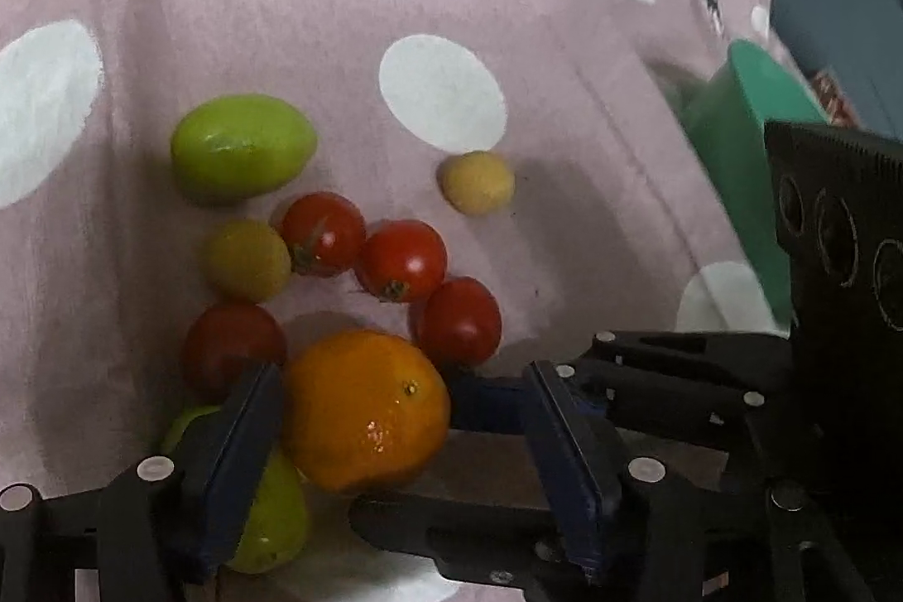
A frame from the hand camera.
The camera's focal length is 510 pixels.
- the small tan fruit seen at (477,182) physical width: 3 cm
- greater camera distance (the small tan fruit seen at (477,182), the orange): the small tan fruit
- the darker tomato seen at (321,230) distance from viewpoint: 15 cm
